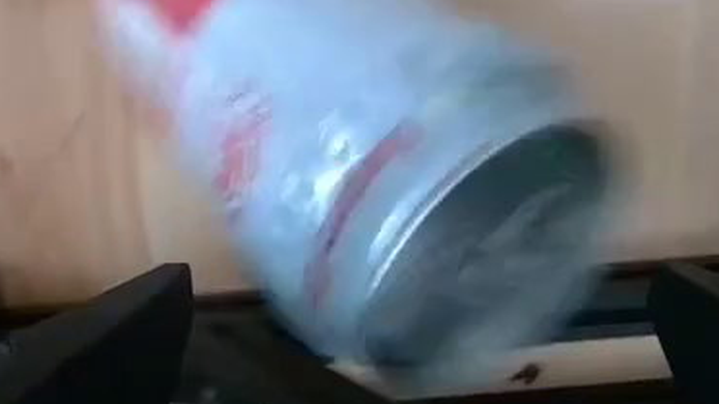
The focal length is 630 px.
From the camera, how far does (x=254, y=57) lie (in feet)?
0.369

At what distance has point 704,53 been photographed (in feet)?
0.657

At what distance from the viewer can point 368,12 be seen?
11.1cm

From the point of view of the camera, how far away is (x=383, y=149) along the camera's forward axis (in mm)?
92

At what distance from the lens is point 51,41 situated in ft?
0.629

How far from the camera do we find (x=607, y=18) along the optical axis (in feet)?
0.641

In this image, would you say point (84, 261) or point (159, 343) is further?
point (84, 261)

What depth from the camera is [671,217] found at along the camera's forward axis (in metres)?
0.221

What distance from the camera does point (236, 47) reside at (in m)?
0.115

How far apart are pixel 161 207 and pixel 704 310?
170 mm

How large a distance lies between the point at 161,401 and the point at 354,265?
1.44 inches

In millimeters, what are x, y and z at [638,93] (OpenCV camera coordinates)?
(93, -36, 204)

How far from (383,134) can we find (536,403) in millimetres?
171

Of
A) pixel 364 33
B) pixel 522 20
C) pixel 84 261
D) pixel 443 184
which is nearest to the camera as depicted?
pixel 443 184

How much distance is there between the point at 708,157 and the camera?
21.3 cm

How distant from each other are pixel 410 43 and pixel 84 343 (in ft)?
0.218

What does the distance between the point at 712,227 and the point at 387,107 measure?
0.179 m

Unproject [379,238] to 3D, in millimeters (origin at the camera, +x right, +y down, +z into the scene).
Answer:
(3, 5, 89)

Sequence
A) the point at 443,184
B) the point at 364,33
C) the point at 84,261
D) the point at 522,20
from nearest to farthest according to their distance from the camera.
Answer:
the point at 443,184 < the point at 364,33 < the point at 522,20 < the point at 84,261

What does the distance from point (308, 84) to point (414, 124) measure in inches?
0.86

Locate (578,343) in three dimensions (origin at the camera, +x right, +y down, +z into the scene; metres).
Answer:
(0.080, 0.051, 0.227)
